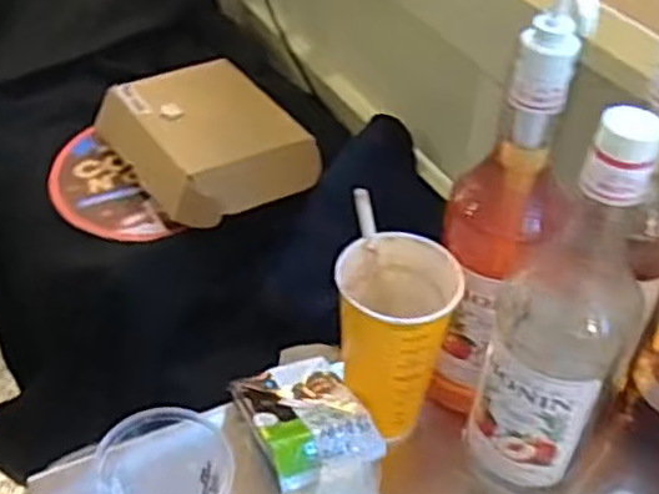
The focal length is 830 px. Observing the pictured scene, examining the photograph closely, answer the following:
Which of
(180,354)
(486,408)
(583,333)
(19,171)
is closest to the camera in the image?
(583,333)

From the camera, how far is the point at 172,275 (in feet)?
3.632

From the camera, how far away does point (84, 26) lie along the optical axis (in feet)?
4.476

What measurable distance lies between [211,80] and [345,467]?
0.781m

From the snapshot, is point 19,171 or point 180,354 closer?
point 180,354

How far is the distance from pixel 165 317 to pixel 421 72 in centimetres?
46.4

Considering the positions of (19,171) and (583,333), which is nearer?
(583,333)

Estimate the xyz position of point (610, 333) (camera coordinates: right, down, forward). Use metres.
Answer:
(0.173, 0.053, 0.537)

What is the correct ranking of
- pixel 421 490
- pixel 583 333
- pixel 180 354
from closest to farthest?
pixel 583 333 < pixel 421 490 < pixel 180 354

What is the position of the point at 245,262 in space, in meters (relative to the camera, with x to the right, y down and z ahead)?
(-0.116, 0.021, 1.130)

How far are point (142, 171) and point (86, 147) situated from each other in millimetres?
162

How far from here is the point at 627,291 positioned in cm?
52.7

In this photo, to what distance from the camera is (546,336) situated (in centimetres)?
55.7

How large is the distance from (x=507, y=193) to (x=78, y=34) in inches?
38.97

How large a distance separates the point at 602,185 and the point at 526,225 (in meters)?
0.135

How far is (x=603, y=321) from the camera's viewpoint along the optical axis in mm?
535

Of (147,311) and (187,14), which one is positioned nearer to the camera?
(147,311)

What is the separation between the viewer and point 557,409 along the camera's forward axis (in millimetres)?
565

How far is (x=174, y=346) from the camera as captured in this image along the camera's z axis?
3.636 feet

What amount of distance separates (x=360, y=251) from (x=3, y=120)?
2.784ft

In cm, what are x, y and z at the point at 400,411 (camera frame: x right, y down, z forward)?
(5.3, 12.6, 65.6)

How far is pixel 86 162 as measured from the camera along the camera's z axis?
1.223 metres

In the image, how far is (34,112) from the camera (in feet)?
4.132
